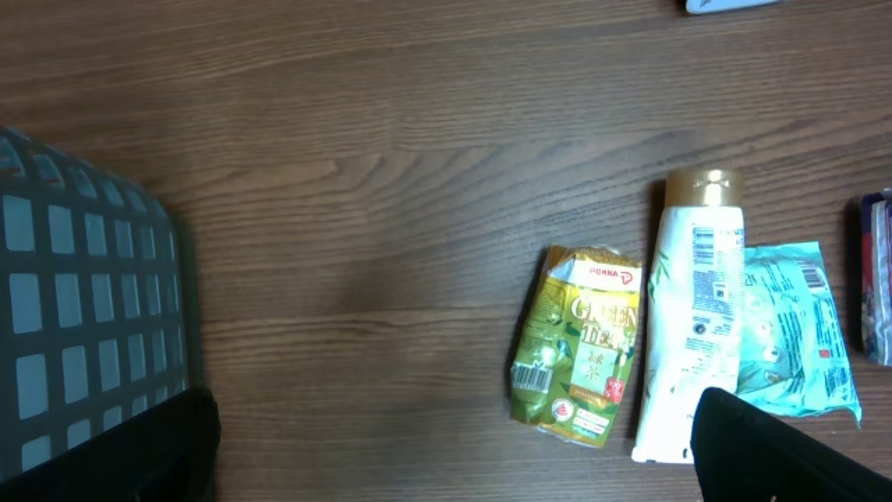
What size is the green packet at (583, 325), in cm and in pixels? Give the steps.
Real size ≈ 12.8 cm
Endpoints: (550, 432), (608, 250)
Size in pixels = √((608 − 550)² + (432 − 250)²) = 191 px
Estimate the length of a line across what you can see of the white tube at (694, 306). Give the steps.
Real size ≈ 20.4 cm
Endpoints: (680, 461), (708, 170)
Size in pixels = √((708 − 680)² + (461 − 170)²) = 292 px
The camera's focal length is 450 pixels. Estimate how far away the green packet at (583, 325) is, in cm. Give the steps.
Distance from the camera = focal length × real size / size in pixels = 450 × 12.8 / 191 = 30.2 cm
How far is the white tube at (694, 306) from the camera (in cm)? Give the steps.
Distance from the camera = focal length × real size / size in pixels = 450 × 20.4 / 292 = 31.4 cm
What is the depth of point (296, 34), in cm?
37.3
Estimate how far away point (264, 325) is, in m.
0.361
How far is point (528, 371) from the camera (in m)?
0.319
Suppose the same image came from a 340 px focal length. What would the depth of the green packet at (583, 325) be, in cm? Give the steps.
Distance from the camera = focal length × real size / size in pixels = 340 × 12.8 / 191 = 22.8 cm
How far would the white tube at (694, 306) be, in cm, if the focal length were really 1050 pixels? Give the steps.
Distance from the camera = focal length × real size / size in pixels = 1050 × 20.4 / 292 = 73.4 cm
